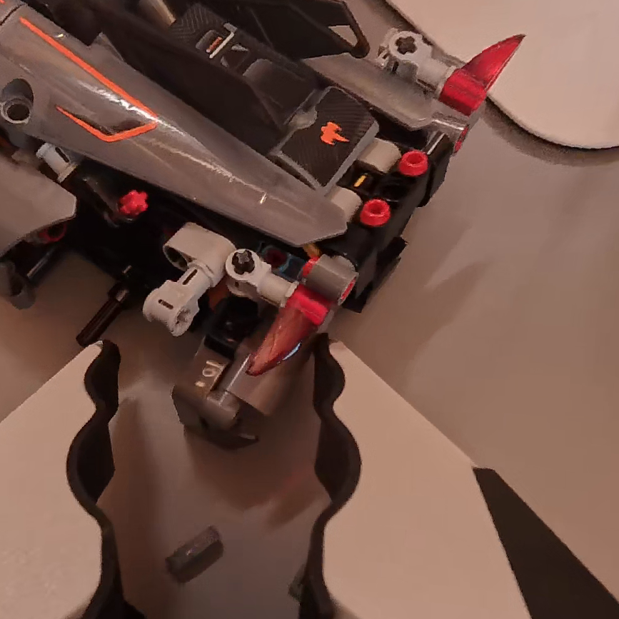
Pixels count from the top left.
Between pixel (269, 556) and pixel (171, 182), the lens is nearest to pixel (171, 182).
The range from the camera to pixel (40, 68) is 123 millimeters.
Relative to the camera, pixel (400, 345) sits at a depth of 173 millimeters.
